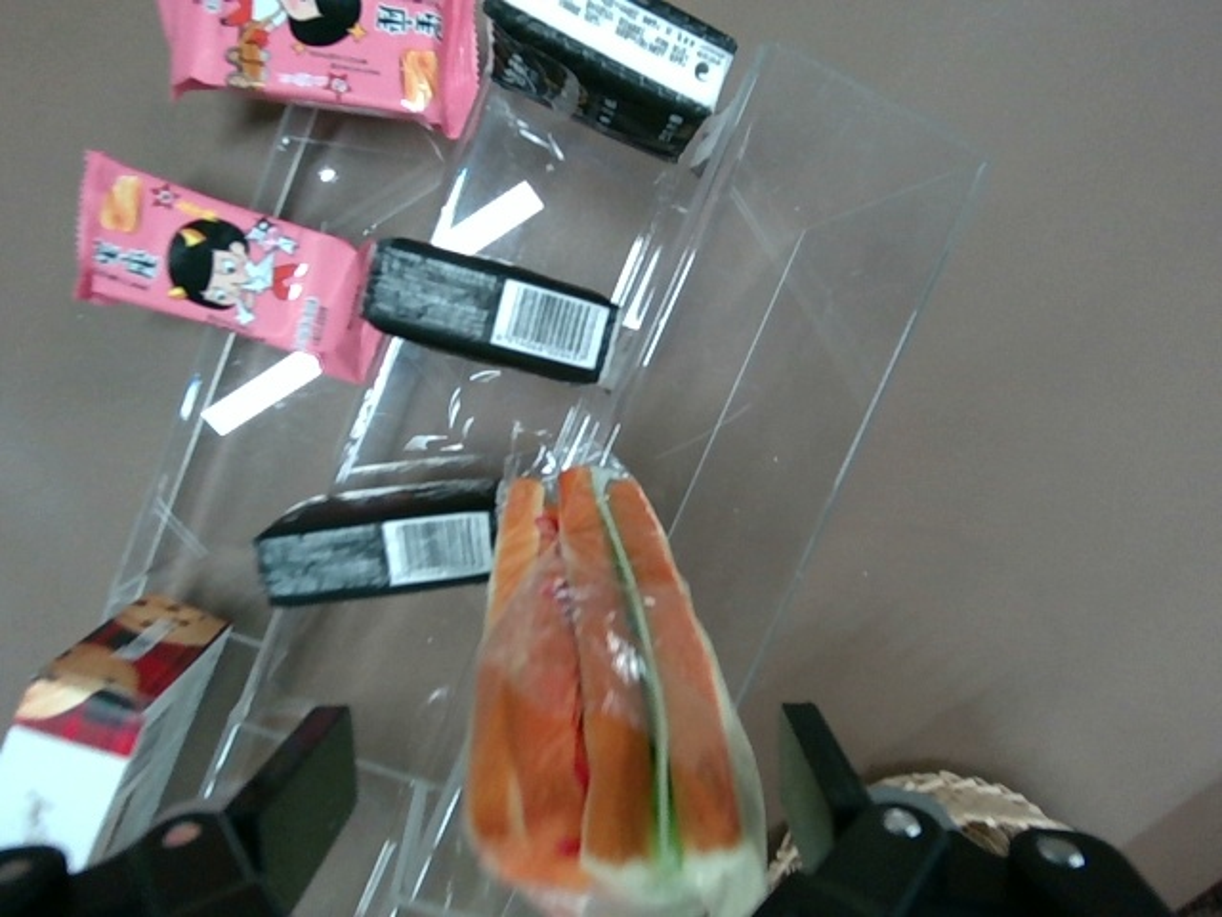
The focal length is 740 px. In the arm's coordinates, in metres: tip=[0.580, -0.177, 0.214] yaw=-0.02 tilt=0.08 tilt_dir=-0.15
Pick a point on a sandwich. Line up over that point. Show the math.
Sandwich: pixel (598, 696)
Where the gripper would land: (573, 712)
Offset right in the picture ~ 0.006 m
Offset up in the picture ~ 0.008 m
Picture right, in the arm's axes = (cos(yaw), sin(yaw)) = (cos(-0.02), sin(-0.02)) = (1.000, -0.020)
Picture up, in the arm's axes = (-sin(yaw), cos(yaw)) = (0.020, 1.000)
Move = offset right * picture right + offset up * picture up = 0.006 * (1.000, -0.020) + 0.008 * (0.020, 1.000) = (0.006, 0.008) m
New position = tip + move = (0.580, -0.177) + (0.006, 0.008) = (0.586, -0.169) m
Length of the move = sqrt(0.006**2 + 0.008**2) = 0.010 m
Already lined up (within 0.02 m)? 0.010 < 0.02, so yes
